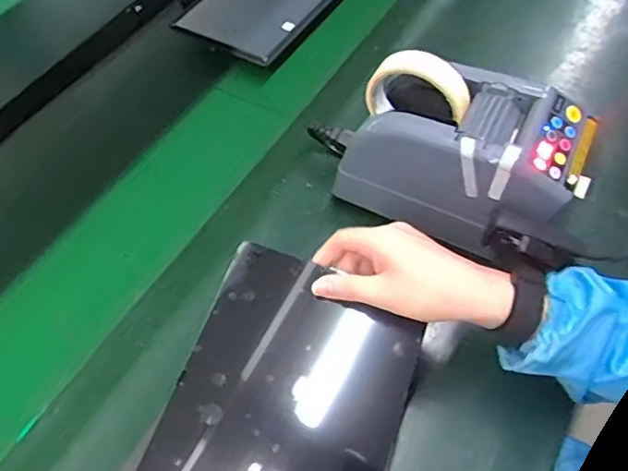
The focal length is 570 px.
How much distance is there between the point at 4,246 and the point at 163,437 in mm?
457

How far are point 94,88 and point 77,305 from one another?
1.066ft

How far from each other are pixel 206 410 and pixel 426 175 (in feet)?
0.895

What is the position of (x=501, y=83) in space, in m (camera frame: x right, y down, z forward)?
(0.169, -0.137, 0.513)

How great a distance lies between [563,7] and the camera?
2.680ft

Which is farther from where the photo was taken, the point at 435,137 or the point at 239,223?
the point at 239,223

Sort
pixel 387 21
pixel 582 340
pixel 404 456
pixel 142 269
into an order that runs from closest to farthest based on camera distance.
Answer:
pixel 582 340 < pixel 404 456 < pixel 142 269 < pixel 387 21

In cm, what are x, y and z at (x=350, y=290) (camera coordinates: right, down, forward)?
(2.8, 4.3, 44.0)

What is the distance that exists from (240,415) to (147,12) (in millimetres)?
650

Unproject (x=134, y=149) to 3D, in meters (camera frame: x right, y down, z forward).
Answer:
(-0.252, -0.121, 0.795)

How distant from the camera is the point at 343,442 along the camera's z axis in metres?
0.425

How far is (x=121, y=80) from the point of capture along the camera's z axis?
76.8cm

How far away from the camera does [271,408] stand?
1.385 ft

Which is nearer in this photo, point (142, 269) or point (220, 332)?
point (220, 332)

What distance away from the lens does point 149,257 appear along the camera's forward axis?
0.607 meters

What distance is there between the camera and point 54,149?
2.535ft

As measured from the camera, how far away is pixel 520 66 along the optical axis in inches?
34.94

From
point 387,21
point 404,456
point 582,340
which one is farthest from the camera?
point 387,21

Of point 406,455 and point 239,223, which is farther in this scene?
point 239,223

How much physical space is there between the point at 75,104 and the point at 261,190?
33.0 cm

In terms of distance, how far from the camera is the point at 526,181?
1.527ft

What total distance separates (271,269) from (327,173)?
0.204 metres

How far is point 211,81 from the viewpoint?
753 mm
